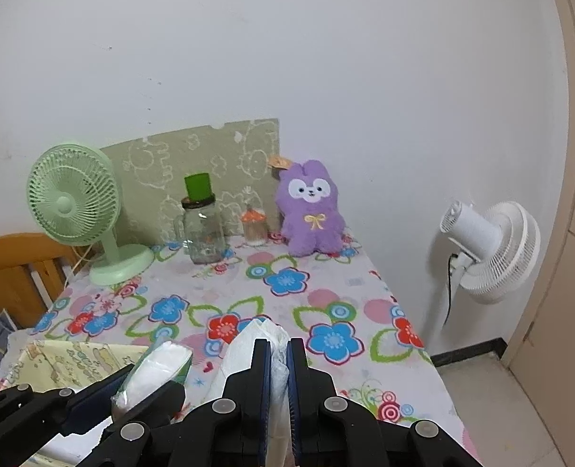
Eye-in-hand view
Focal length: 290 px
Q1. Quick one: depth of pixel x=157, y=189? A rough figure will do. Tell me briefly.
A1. The estimated depth of pixel x=157, y=189 from the camera is 672 millimetres.

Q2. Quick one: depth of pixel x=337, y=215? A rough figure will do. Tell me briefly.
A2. The estimated depth of pixel x=337, y=215 from the camera is 625 millimetres.

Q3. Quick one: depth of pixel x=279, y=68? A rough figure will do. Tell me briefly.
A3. The estimated depth of pixel x=279, y=68 from the camera is 594 millimetres.

